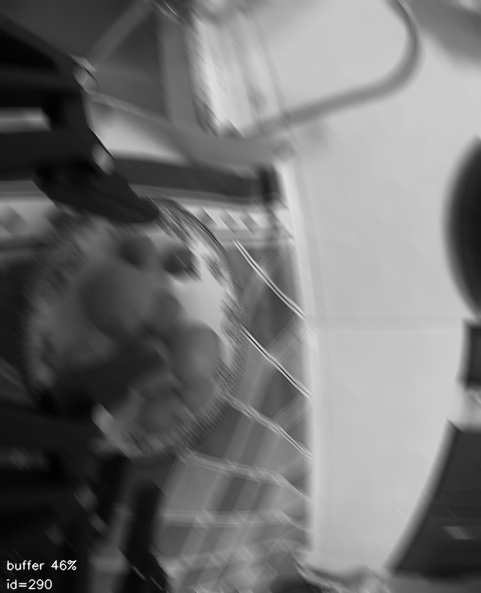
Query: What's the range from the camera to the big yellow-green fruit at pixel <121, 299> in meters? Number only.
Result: 0.159
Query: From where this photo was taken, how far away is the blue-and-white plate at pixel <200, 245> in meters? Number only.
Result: 0.262
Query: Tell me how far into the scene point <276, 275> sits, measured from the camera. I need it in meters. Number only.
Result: 0.343
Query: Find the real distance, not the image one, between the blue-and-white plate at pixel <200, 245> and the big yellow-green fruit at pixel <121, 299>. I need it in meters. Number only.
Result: 0.120
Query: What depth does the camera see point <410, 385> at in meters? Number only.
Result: 0.296
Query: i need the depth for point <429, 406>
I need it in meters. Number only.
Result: 0.282
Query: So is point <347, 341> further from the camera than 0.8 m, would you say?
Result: no
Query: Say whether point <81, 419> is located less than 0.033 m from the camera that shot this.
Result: no
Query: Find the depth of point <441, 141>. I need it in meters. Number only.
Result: 0.213
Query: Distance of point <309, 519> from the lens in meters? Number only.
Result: 0.422
